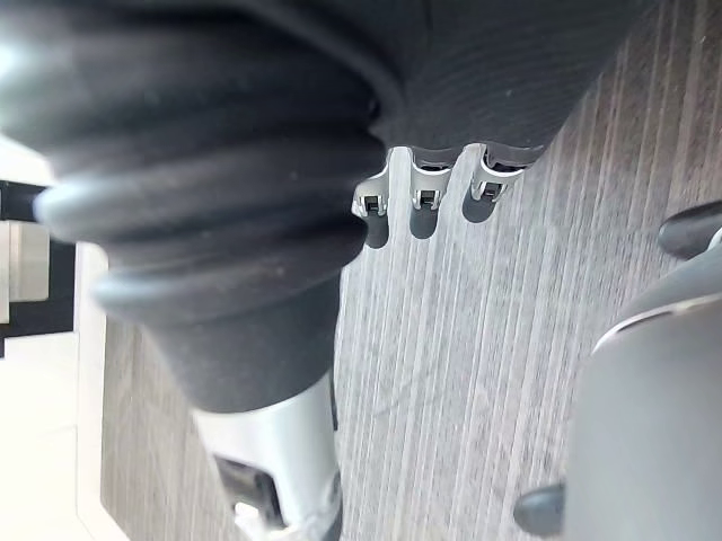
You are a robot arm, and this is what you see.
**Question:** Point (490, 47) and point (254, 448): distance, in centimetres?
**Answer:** 9.5 centimetres

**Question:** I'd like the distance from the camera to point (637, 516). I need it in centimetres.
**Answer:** 11.7 centimetres

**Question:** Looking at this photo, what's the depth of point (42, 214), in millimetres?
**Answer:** 56 millimetres

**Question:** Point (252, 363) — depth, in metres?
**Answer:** 0.063 metres

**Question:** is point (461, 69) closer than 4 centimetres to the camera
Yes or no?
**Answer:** No

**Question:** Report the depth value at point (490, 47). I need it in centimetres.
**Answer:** 7.1 centimetres

